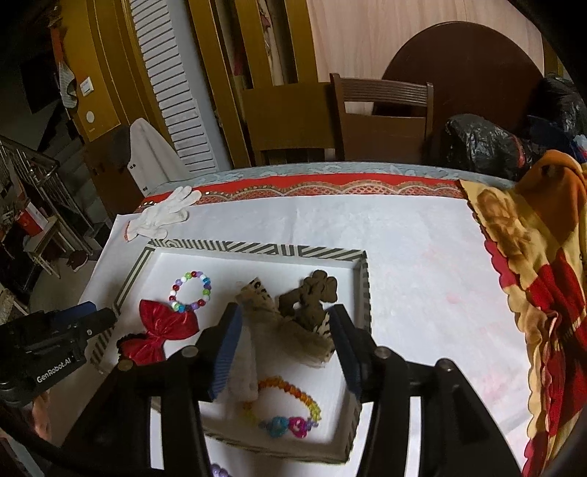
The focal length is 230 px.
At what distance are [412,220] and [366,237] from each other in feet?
0.312

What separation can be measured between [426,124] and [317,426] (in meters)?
0.931

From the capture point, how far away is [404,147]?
27.39 inches

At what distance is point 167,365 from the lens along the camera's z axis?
0.067 m

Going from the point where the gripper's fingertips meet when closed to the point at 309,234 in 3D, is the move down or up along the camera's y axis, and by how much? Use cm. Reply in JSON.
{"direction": "up", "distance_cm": 6.1}

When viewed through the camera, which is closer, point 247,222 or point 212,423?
point 212,423

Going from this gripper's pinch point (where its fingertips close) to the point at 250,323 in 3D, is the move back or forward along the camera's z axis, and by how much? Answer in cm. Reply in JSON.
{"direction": "forward", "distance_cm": 10.1}

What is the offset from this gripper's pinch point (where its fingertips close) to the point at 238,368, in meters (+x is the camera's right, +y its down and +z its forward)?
(-0.042, 0.070, 0.051)

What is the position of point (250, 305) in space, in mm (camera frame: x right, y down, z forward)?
(-35, 57, 230)

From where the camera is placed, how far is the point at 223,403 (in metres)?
0.193

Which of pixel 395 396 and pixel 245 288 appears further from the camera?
pixel 245 288

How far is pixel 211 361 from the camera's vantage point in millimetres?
74

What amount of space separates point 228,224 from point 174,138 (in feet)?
2.730

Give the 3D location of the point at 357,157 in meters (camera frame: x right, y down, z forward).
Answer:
(0.270, -0.342, 0.742)

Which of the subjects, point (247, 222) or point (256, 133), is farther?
point (256, 133)

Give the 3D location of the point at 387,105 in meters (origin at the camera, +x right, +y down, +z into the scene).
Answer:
(0.447, -0.621, 0.738)

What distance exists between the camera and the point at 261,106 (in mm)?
733

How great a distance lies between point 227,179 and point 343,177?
0.836ft

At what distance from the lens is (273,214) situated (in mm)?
374

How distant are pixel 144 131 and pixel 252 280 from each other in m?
0.862

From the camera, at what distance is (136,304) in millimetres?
288

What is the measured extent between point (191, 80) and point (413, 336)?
1105 millimetres

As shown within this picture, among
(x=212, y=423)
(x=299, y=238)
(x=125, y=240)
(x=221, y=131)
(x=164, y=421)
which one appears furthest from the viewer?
(x=221, y=131)

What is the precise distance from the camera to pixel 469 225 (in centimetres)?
29.5

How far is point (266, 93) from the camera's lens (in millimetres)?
693

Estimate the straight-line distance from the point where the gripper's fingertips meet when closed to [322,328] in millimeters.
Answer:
101

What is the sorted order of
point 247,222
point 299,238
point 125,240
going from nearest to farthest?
point 299,238 < point 247,222 < point 125,240
